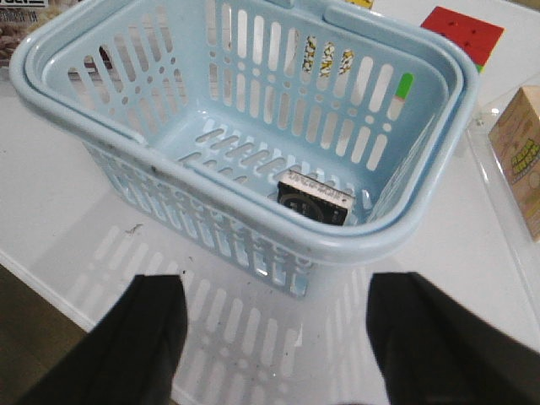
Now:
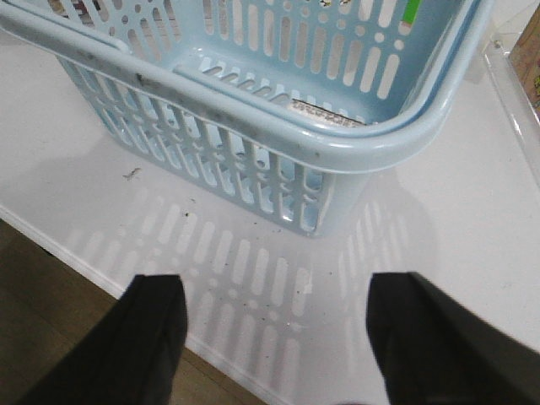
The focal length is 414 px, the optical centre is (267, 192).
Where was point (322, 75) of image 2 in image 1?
[317, 144]
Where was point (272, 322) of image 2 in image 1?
[260, 383]
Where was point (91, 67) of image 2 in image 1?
[110, 154]
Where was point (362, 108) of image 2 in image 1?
[352, 175]
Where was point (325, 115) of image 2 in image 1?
[317, 186]
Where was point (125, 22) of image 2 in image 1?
[137, 92]
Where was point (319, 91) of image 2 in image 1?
[313, 157]
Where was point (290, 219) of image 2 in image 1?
[282, 283]
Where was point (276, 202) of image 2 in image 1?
[269, 268]
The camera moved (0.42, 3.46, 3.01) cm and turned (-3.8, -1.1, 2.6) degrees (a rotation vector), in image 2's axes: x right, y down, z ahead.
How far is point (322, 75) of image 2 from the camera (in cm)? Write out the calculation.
Match in image 1: (317, 144)
Lens distortion: small
With the camera's turn undone = (317, 144) rotated by (3.8, 1.1, -2.6) degrees = (323, 113)
Parallax in y = 113 - 75 = 38 px
Pixels from centre = 113 - 192 = -79 px
Depth = (focal length * move down - pixels from centre * move ahead) / parallax = (414 * 3.46 - (-79) * 3.01) / 38 = (1432.44 - (-237.79)) / 38 = 1670.23 / 38 = 44.0 cm
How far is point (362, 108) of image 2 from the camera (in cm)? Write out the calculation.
Match in image 1: (352, 175)
Lens distortion: small
With the camera's turn undone = (352, 175) rotated by (3.8, 1.1, -2.6) degrees = (359, 143)
Parallax in y = 143 - 108 = 35 px
Pixels from centre = 143 - 192 = -49 px
Depth = (focal length * move down - pixels from centre * move ahead) / parallax = (414 * 3.46 - (-49) * 3.01) / 35 = (1432.44 - (-147.49)) / 35 = 1579.93 / 35 = 45.1 cm
